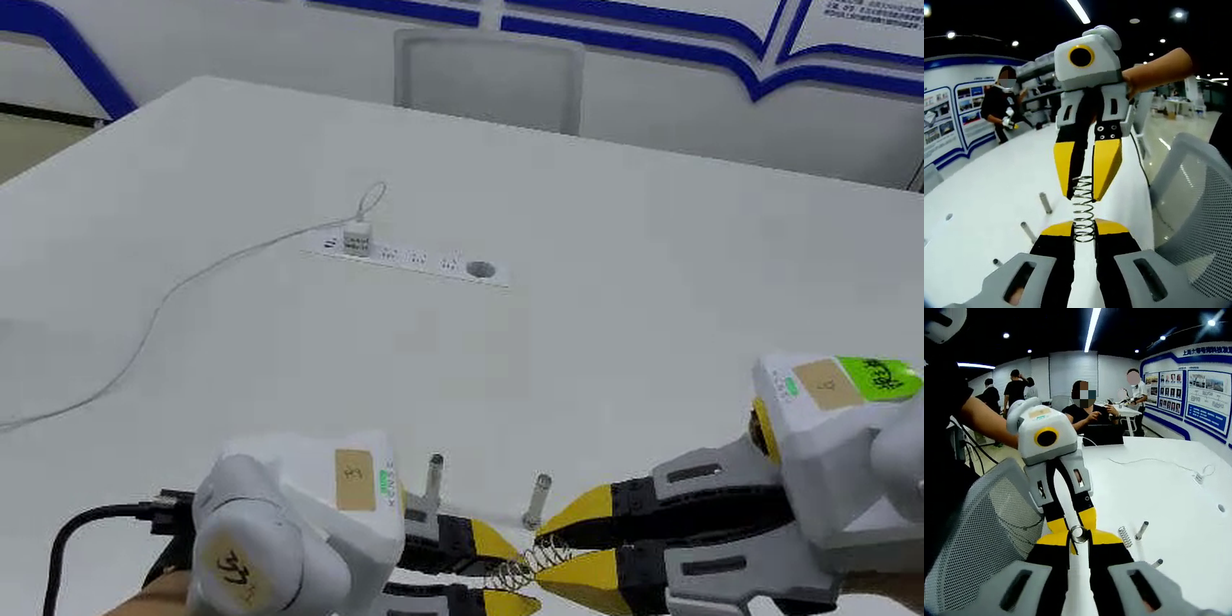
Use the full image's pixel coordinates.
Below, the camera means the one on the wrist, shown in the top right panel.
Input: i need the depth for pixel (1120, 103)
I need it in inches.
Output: 4.9
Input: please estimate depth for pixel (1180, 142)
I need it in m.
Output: 0.238
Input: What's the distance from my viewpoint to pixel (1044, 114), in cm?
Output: 241.9
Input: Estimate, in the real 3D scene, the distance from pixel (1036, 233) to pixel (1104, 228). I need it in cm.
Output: 22.3
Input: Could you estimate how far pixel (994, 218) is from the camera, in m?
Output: 0.288
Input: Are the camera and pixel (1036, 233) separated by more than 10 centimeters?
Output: yes
